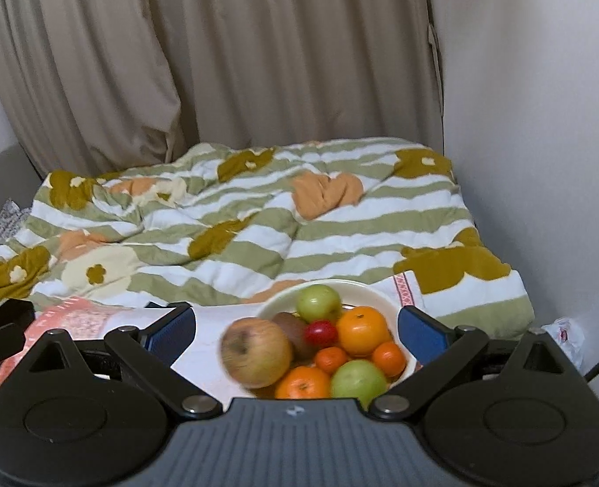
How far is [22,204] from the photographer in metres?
1.258

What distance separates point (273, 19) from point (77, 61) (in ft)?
2.936

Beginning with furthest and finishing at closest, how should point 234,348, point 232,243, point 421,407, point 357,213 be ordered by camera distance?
point 357,213 > point 232,243 > point 234,348 > point 421,407

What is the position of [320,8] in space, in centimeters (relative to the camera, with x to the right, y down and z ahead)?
(8.4, -91.3, 104.3)

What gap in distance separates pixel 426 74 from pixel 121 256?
4.158 ft

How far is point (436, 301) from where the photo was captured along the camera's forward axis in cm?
52.2

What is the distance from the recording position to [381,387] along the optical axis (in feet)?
0.881

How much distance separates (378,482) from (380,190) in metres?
0.945

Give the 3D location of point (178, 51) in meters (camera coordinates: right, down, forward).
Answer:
(-0.508, -0.805, 1.148)

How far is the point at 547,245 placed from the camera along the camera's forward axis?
64.1cm

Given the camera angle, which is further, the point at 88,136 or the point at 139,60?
the point at 88,136

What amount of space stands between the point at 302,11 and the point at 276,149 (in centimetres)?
58.4

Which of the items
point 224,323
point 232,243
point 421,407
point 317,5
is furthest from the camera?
point 317,5

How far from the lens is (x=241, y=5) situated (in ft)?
3.432

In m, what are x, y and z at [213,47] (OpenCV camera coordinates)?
(-0.353, -0.804, 1.149)

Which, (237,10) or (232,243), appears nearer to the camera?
(232,243)

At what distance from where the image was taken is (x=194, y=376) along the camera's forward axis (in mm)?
369

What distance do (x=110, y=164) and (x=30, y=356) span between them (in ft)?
5.324

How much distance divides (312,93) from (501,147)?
80.6 cm

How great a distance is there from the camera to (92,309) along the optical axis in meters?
0.500

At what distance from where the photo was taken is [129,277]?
0.823 meters

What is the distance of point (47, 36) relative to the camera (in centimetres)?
96.1

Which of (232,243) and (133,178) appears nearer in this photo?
(232,243)
